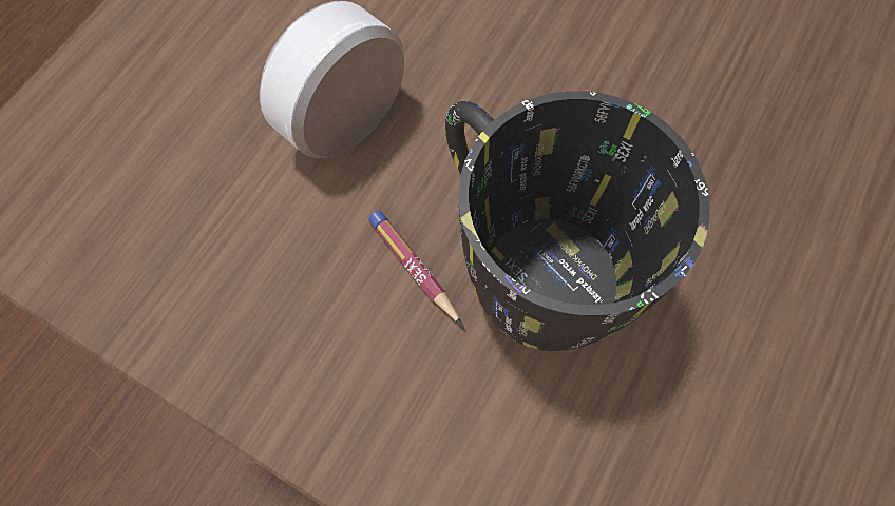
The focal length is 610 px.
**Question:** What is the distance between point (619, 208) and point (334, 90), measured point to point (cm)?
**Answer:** 16.2

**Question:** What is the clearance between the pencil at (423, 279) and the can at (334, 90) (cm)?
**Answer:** 4.3

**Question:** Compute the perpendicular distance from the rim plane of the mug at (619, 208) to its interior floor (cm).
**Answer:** 10.7

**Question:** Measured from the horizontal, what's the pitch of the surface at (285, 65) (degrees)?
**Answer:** 33

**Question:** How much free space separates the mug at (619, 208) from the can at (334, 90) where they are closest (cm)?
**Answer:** 5.7

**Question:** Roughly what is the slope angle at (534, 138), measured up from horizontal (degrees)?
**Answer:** 89

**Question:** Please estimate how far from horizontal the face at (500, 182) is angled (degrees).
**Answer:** 86

